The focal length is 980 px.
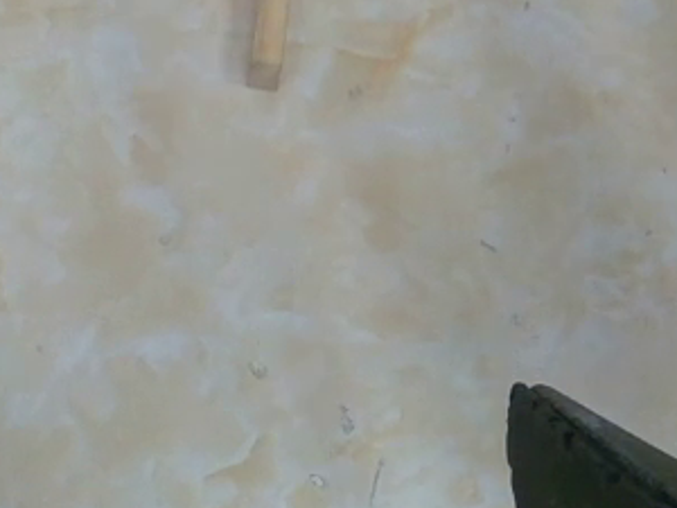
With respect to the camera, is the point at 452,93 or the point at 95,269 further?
the point at 452,93

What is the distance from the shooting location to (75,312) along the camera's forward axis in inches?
14.38

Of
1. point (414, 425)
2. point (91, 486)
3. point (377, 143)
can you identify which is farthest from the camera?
point (377, 143)

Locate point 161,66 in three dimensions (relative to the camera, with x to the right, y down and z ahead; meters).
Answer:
(-0.074, -0.077, 0.399)

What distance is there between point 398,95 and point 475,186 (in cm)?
4.9

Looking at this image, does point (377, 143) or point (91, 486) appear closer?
point (91, 486)

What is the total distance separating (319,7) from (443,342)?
15.0 cm

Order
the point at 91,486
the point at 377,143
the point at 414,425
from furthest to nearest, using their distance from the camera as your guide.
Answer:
the point at 377,143 > the point at 414,425 > the point at 91,486

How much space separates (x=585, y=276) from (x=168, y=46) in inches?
7.61

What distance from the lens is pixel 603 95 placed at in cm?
42.7

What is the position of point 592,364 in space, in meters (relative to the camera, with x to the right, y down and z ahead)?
(0.098, 0.043, 0.394)

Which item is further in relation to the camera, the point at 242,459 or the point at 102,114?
the point at 102,114

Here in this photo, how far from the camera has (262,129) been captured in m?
0.398

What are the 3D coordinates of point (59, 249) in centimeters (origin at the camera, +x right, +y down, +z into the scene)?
(-10.9, -0.2, 37.1)

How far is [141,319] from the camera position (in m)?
0.369

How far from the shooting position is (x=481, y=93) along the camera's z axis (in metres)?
0.418

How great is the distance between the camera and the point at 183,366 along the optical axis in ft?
1.203

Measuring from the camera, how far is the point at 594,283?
403 mm

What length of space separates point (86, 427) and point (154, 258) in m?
0.070

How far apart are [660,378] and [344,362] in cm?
12.5

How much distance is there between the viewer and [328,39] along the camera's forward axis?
16.29 inches

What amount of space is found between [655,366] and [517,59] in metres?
0.138

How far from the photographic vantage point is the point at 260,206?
38.9 cm
